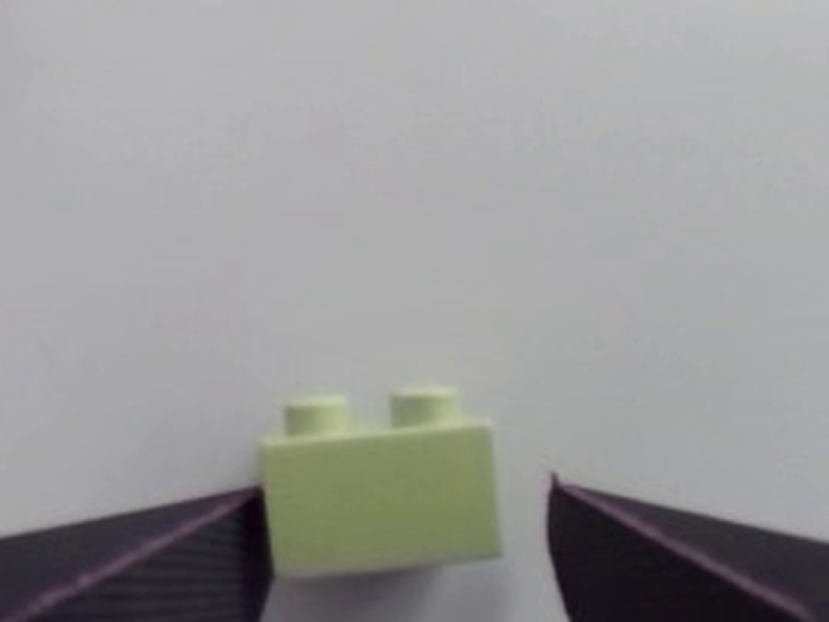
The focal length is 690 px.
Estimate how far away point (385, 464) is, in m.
0.089
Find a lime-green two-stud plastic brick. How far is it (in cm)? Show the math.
Location: (379, 480)
Endpoints: (264, 491), (494, 471)
Size in pixels = √((494 - 264)² + (491 - 471)²) = 231 px
Physical size ≈ 3.1 cm
Distance from the camera = focal length · physical size / size in pixels = 690 · 3.1 / 231 = 9.3 cm
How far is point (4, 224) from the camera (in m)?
0.118
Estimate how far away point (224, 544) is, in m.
0.082
